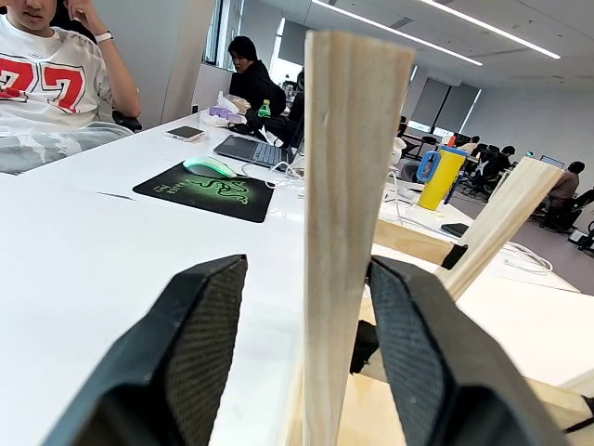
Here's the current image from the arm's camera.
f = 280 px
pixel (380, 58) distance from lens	7.0 cm
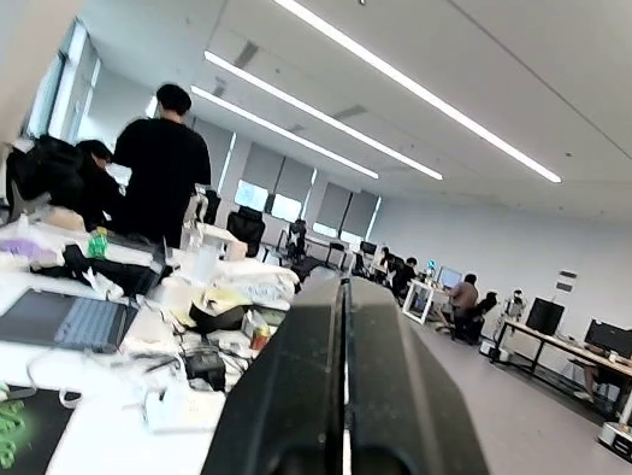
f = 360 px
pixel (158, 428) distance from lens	62.1 cm
